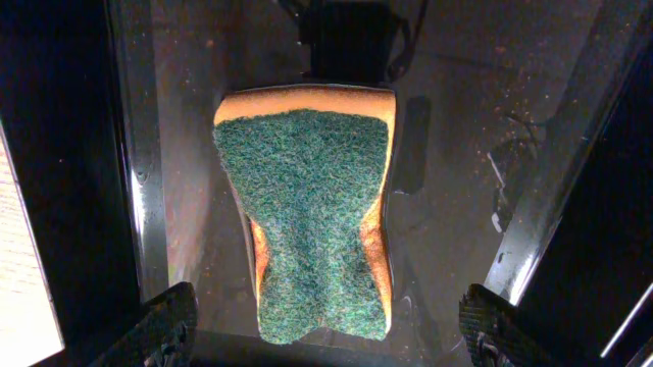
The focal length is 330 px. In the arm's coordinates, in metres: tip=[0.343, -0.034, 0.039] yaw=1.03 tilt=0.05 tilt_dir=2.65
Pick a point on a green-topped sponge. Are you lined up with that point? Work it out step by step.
Green-topped sponge: at (310, 204)
Going straight down, the gripper lands at: (326, 269)
Offset right in the image ≈ -0.004 m
Offset up in the image ≈ 0.024 m
Image right, in the arm's axes = (cos(yaw), sin(yaw)) = (cos(1.03), sin(1.03)) = (0.515, 0.857)
Image up, in the arm's axes = (-sin(yaw), cos(yaw)) = (-0.857, 0.515)
Move = offset right · image right + offset up · image up = -0.004 · (0.515, 0.857) + 0.024 · (-0.857, 0.515) = (-0.023, 0.009) m
Goal = tip + move = (0.343, -0.034) + (-0.023, 0.009) = (0.320, -0.025) m
Length of the move = √((-0.023)² + 0.009²) = 0.025 m
Lined up (within 0.02 m)? 0.025 ≥ 0.02, so no
